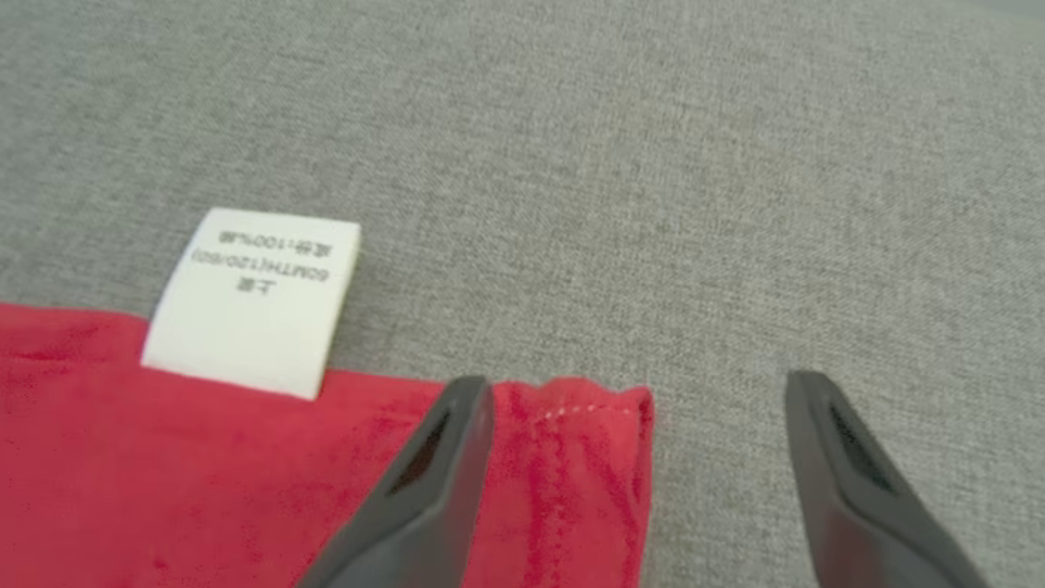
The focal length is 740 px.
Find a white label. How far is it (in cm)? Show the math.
Pixel: (253, 304)
Edges: (233, 385), (268, 213)
Size in pixels = sqrt((268 - 233)**2 + (385 - 213)**2) = 176 px
Real size ~ 3.1 cm
Depth = focal length * real size / size in pixels = 740 * 3.1 / 176 = 13.0 cm
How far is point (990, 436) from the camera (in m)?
0.15
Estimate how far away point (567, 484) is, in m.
0.13
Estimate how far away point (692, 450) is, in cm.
13.6
